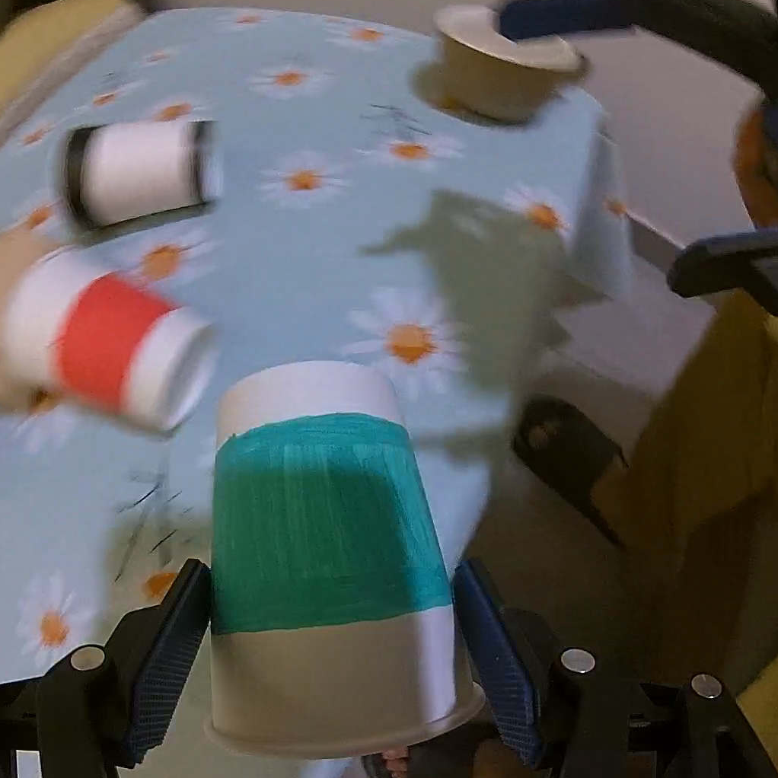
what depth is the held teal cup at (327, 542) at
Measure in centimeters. It's 9.5 cm away.
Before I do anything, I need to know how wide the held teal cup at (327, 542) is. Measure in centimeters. 5.3 cm, roughly.
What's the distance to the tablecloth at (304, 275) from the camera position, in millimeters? 248 mm.
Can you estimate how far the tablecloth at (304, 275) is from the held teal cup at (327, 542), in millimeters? That's roughly 192 mm.
